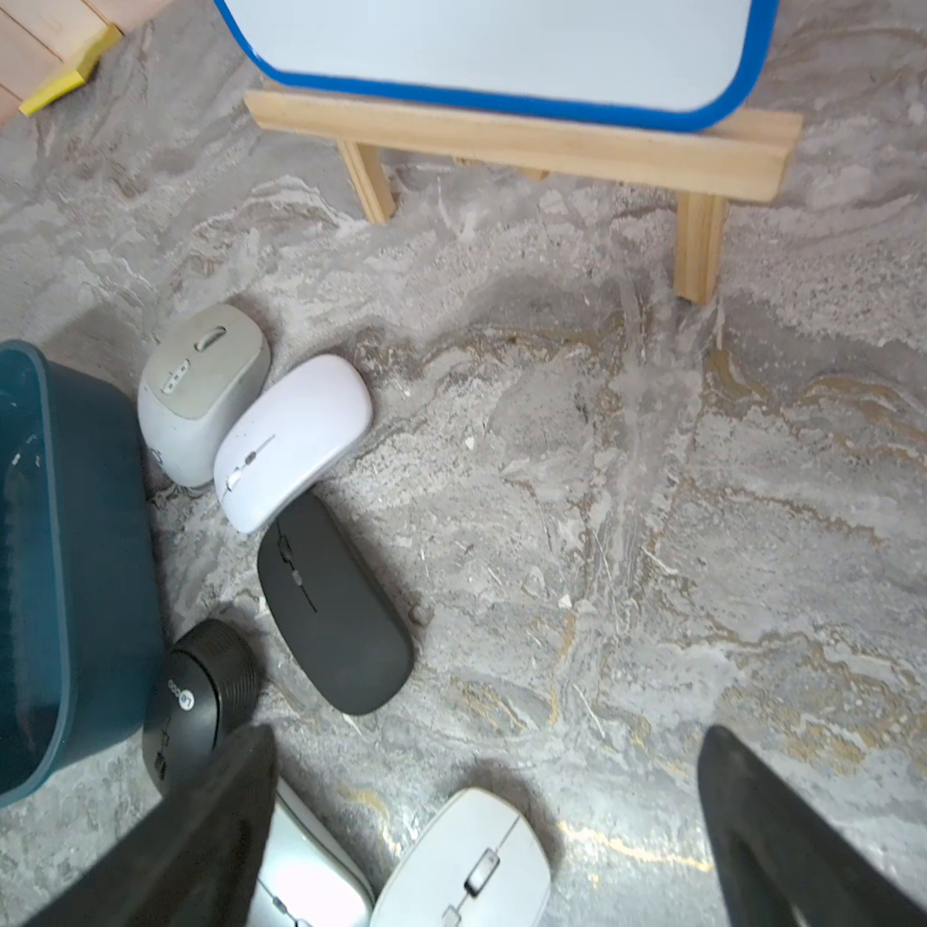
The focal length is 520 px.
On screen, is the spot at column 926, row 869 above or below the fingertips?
below

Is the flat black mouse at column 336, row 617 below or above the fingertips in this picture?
above

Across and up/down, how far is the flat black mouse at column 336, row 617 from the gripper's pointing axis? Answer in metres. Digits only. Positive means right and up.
-0.078, -0.096

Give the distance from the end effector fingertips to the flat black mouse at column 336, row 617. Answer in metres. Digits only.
0.184

